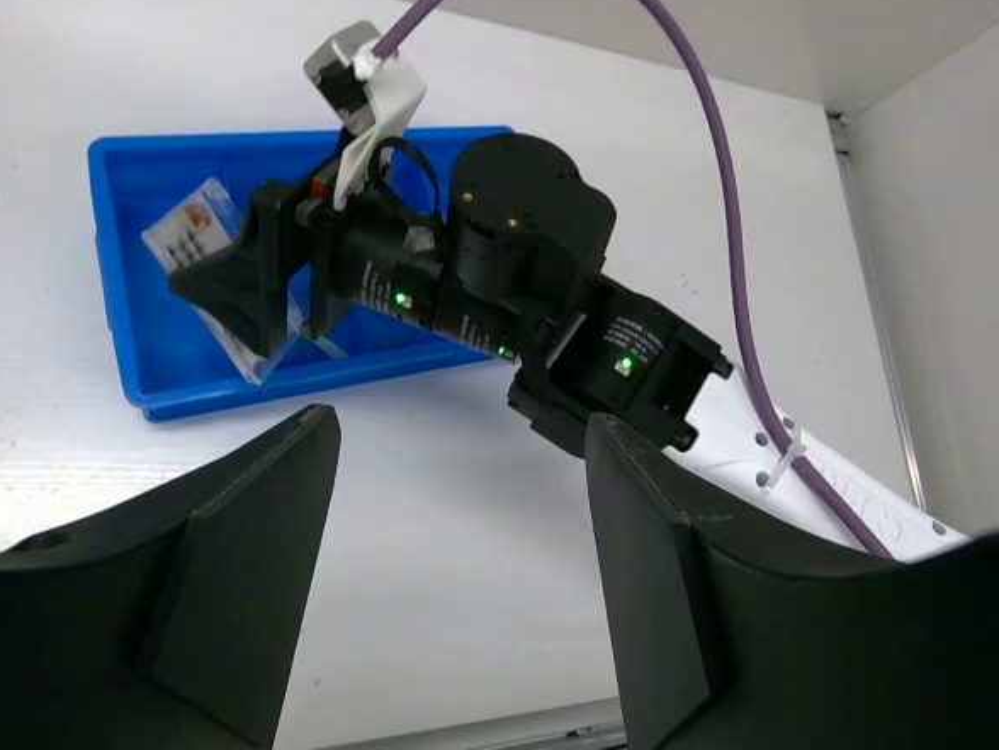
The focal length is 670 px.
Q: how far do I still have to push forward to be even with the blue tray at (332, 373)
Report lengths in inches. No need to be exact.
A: ~8 inches
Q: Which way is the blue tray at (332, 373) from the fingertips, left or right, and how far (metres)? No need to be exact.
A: 0.11 metres left
